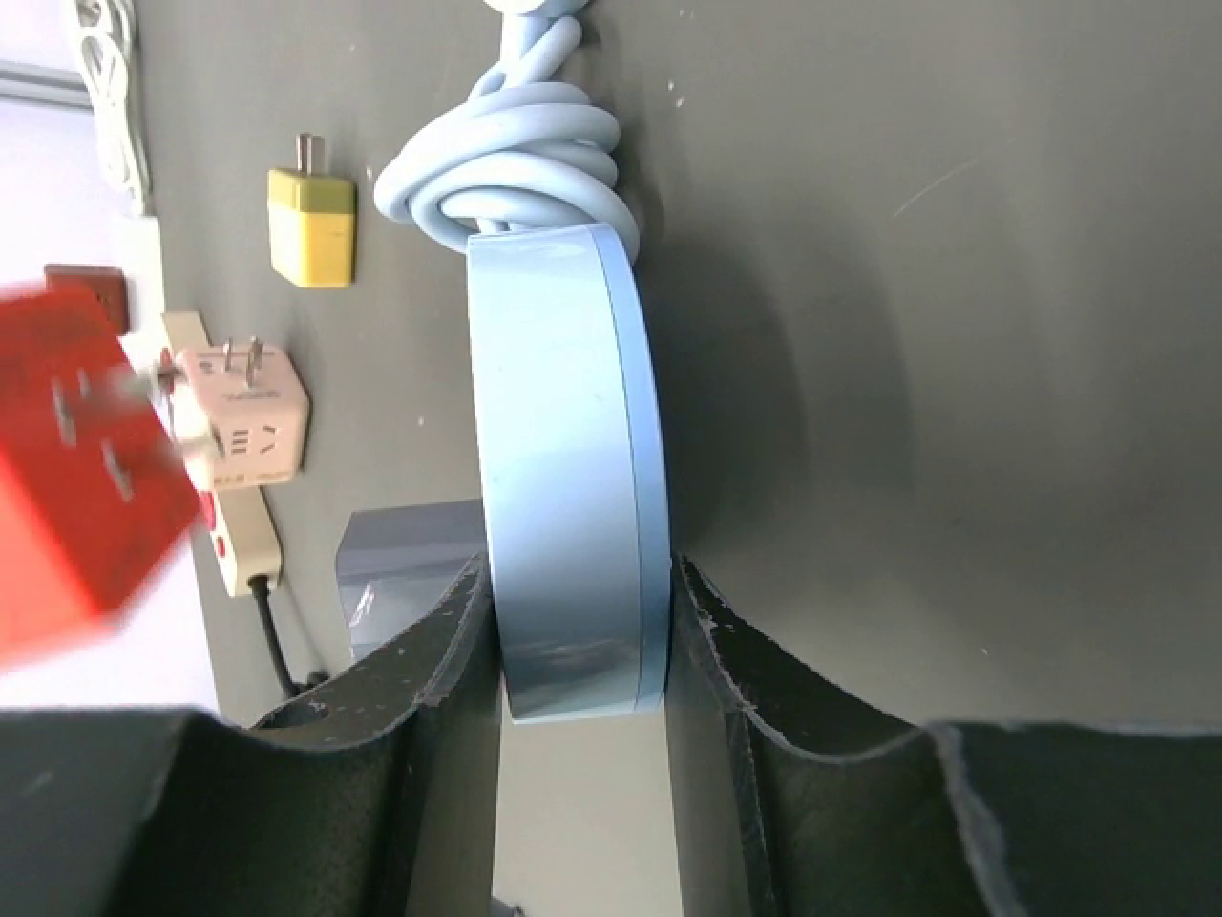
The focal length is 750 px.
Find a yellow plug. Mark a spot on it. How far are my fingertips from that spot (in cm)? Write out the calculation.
Where the fingertips would meet: pixel (592, 566), depth ≈ 14.9 cm
Yellow plug: pixel (312, 209), depth ≈ 30.9 cm
Forward = object depth − fingertip depth = 30.9 − 14.9 = 16.0 cm
Right of the fingertips ≈ -12.1 cm
Down from the fingertips ≈ -12.7 cm
Straight-line distance = √(forward² + right² + down²) = √(16.0² + (-12.1)² + (-12.7)²) = 23.7 cm
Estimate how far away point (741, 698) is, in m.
0.081
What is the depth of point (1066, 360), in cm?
11.4
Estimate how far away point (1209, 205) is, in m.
0.098
